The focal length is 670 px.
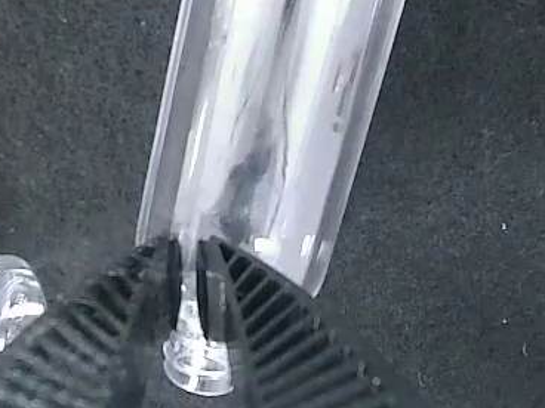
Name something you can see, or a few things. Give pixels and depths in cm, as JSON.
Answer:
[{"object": "capless bottle", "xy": [277, 58], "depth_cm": 13.3}]

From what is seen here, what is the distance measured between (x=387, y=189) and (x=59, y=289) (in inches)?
3.43

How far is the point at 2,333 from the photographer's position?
0.167 meters

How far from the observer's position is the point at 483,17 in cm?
15.3

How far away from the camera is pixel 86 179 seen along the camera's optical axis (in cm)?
16.4

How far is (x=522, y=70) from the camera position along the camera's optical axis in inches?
6.17

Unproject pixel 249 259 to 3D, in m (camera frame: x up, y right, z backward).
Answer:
(-0.011, -0.004, -0.130)

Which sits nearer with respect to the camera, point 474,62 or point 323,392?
point 323,392

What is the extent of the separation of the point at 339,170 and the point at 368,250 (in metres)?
0.026

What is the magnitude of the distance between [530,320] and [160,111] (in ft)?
0.347

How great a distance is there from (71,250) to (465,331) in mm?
102

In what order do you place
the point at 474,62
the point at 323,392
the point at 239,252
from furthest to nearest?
the point at 474,62 > the point at 239,252 > the point at 323,392

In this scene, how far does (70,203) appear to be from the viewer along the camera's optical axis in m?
0.166

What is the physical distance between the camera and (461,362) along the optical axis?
0.178 m

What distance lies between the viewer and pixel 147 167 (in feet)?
0.535

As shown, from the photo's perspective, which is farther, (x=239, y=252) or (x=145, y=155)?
(x=145, y=155)

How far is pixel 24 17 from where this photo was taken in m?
0.153

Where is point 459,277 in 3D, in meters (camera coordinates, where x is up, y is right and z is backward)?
(-0.018, 0.046, -0.172)
